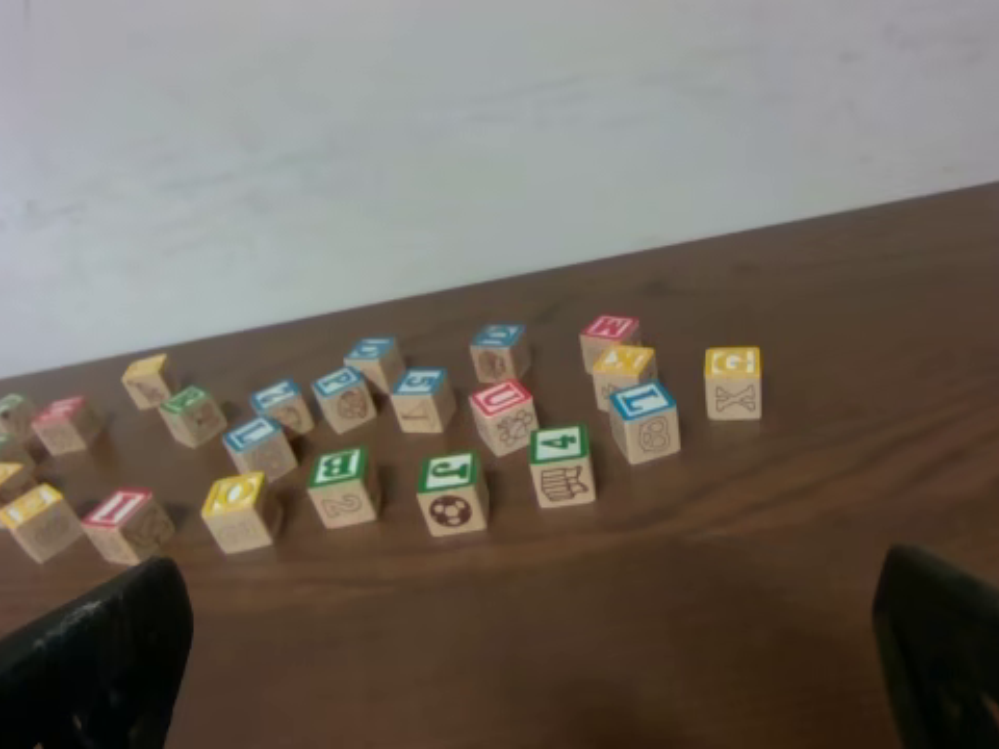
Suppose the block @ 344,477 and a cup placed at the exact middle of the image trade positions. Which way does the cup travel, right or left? left
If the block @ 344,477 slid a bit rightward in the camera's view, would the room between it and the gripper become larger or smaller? smaller
